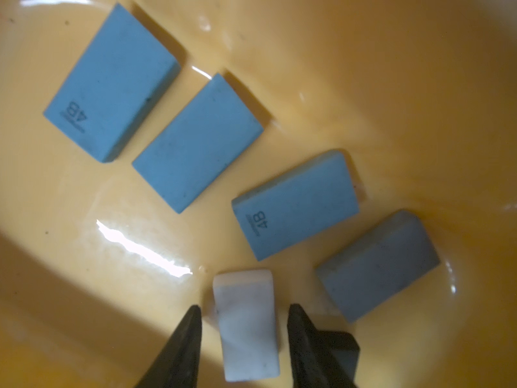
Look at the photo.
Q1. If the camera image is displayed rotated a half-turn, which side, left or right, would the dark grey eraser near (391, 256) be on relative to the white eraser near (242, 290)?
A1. left

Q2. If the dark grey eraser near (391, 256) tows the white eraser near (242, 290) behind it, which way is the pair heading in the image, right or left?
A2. right

